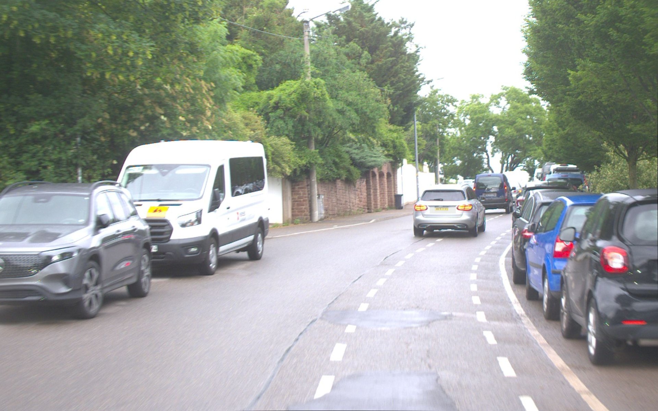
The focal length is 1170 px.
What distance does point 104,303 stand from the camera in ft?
46.9

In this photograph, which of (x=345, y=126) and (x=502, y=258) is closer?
(x=502, y=258)

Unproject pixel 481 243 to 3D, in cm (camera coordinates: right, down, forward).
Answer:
(385, 105, 2928)

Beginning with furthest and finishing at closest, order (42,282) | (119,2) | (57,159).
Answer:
(119,2) → (57,159) → (42,282)

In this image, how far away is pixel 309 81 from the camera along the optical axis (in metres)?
49.9

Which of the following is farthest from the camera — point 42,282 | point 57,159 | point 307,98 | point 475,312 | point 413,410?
point 307,98

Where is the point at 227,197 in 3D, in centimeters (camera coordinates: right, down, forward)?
(-178, -6, 2116)

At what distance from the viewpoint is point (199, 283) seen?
1964 centimetres

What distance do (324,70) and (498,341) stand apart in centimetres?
4062

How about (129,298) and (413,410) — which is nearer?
(413,410)

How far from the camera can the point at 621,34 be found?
19065 millimetres

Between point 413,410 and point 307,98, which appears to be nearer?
point 413,410

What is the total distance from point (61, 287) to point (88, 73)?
13559 mm

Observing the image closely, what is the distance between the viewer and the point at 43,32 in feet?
78.1

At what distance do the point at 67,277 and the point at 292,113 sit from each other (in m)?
34.8

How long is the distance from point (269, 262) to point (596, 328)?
1382 cm

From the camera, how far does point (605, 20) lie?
1997 centimetres

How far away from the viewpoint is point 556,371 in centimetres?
1018

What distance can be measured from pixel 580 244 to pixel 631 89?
446 inches

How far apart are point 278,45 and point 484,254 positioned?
3452cm

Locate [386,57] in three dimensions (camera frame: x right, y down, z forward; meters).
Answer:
(3.94, -9.47, 77.75)

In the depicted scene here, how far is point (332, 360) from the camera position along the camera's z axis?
10.8m

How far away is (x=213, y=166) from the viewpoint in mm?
21706
